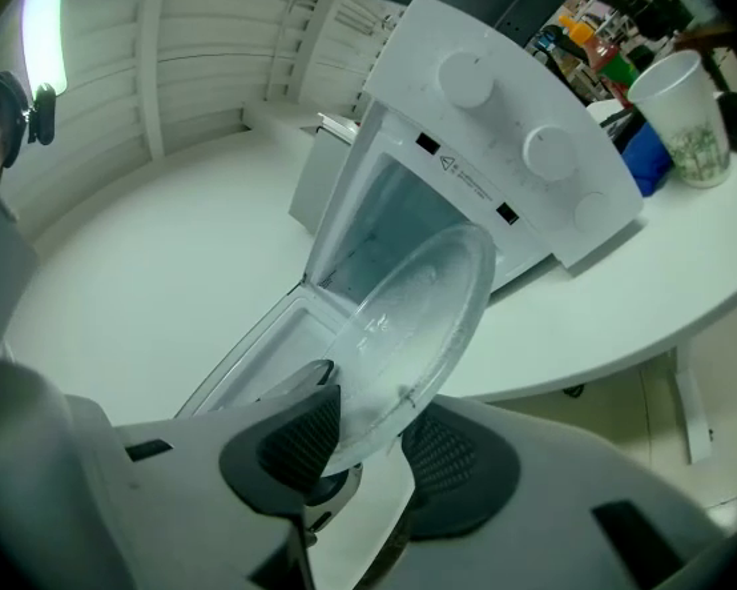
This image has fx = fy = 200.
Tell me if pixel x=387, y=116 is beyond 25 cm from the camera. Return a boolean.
false
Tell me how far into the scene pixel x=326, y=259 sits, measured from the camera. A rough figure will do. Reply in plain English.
The camera is 32 cm from pixel x=326, y=259.
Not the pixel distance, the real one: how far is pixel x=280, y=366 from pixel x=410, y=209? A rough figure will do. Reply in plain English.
They're about 43 cm apart.
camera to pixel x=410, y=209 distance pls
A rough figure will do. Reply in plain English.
I'd estimate 45 cm.
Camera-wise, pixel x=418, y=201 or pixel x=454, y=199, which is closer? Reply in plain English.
It looks like pixel x=454, y=199 is nearer.
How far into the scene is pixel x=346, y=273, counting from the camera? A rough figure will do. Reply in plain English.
Somewhere near 45 cm.
